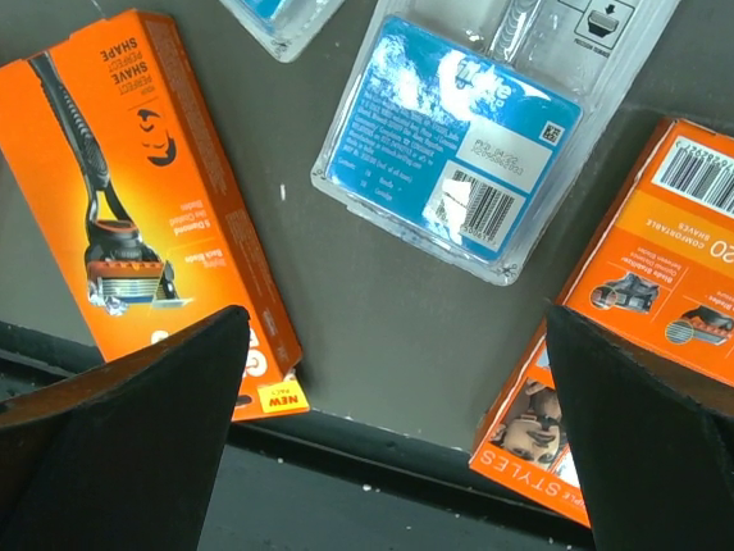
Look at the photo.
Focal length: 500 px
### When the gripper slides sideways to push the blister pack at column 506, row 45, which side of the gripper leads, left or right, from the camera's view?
right

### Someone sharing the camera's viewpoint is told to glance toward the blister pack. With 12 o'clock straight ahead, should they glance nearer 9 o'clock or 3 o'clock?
3 o'clock

